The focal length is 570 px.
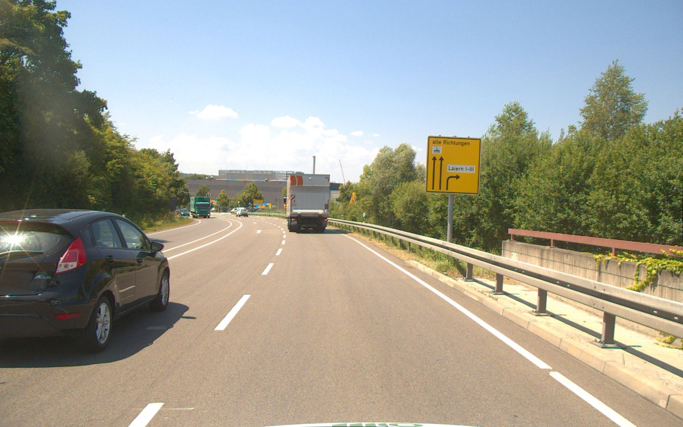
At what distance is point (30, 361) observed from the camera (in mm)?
4988

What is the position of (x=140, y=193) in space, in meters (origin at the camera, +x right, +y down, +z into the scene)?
(-19.90, -1.50, 55.36)

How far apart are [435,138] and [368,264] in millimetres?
6811

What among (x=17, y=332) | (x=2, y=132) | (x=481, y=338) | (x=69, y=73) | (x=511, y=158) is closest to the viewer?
(x=17, y=332)

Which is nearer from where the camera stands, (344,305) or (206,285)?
(344,305)

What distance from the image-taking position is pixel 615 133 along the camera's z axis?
94.8 ft

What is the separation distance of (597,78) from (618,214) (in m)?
13.1

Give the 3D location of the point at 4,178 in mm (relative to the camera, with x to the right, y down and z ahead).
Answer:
(-15883, -1392, 26650)

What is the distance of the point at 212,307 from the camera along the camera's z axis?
8.94 meters

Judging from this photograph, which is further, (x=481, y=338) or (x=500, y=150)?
(x=500, y=150)

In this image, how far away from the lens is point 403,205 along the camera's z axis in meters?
59.1

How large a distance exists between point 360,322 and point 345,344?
1.32 meters

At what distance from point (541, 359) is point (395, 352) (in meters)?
1.53

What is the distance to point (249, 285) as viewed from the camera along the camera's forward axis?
452 inches

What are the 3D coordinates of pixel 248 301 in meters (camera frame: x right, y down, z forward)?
(-1.64, 1.45, 9.55)

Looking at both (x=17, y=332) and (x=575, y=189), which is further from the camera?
(x=575, y=189)

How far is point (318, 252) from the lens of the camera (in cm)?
2048

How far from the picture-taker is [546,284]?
8393mm

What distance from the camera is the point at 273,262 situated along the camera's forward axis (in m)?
16.4

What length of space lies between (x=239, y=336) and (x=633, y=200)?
19.2m

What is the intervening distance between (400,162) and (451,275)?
56.4 meters

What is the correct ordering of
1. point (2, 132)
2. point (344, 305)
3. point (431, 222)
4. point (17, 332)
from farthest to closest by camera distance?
point (431, 222), point (2, 132), point (344, 305), point (17, 332)

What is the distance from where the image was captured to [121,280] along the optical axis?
6.60 metres
